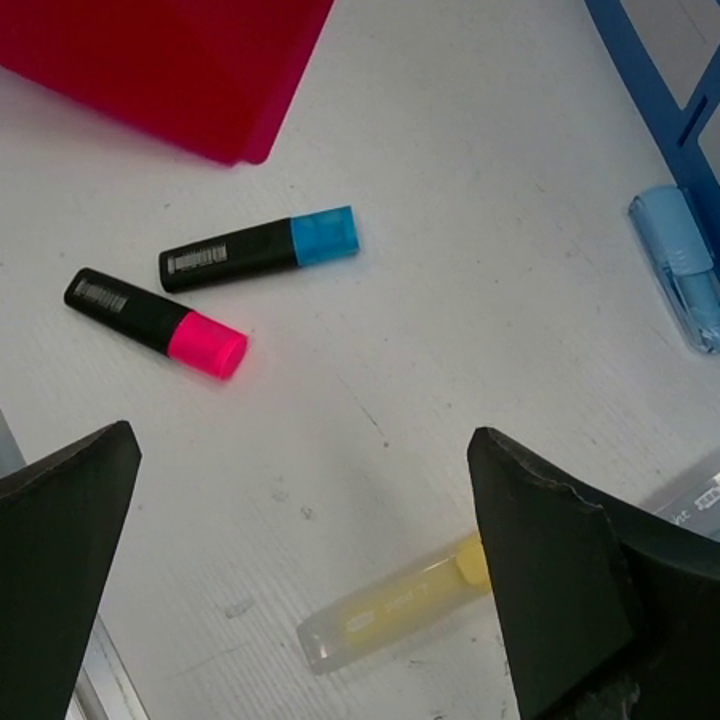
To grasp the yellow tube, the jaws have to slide right.
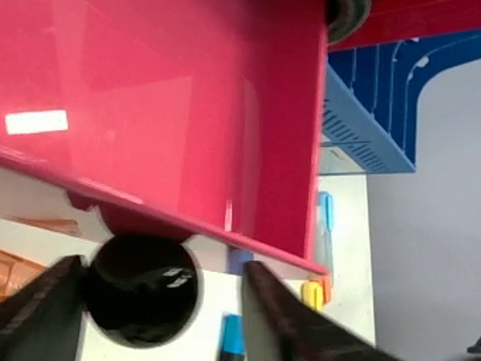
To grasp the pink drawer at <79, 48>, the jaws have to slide left.
